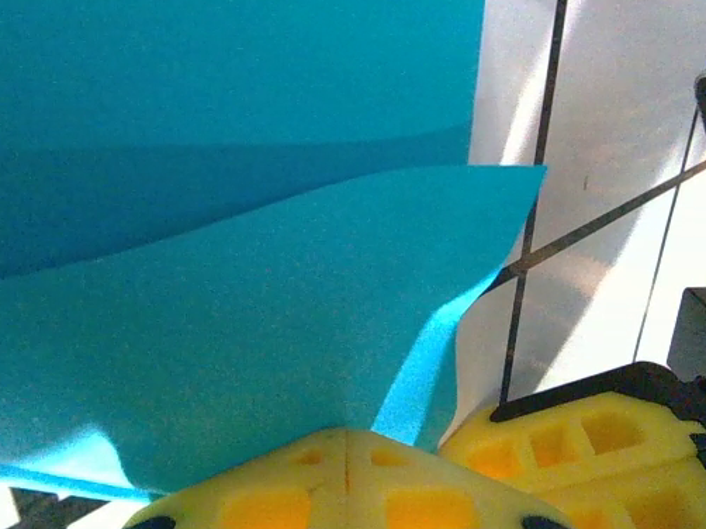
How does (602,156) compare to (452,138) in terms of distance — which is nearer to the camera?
(452,138)

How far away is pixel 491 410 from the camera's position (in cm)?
12.9

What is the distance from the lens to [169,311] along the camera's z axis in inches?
2.40

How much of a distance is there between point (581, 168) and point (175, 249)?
4.04 inches

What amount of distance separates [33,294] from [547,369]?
136mm

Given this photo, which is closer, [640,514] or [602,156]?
[640,514]

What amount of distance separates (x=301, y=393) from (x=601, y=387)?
2.84 inches

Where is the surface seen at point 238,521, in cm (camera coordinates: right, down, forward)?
(-1.5, 3.4, 7.3)

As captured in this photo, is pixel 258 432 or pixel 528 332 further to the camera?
pixel 528 332

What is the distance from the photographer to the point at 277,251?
70 millimetres

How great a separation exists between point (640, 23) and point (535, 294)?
0.067 m

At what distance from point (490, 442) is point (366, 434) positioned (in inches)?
1.64

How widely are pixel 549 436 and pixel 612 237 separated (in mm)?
69

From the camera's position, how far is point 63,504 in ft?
0.199

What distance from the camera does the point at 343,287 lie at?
8.0 cm

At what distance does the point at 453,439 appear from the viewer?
0.402ft

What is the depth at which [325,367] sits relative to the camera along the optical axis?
0.271ft

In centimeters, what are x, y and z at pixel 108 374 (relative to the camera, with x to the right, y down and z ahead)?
(-2.6, 1.2, 5.8)

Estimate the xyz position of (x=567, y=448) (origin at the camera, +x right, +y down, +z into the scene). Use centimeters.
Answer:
(4.3, 3.6, 11.2)

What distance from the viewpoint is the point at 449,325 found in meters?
0.103

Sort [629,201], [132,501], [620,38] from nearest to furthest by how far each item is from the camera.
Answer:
[132,501], [620,38], [629,201]

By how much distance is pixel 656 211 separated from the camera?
18.0cm

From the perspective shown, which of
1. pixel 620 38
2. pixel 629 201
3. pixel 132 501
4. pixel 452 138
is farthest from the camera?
pixel 629 201
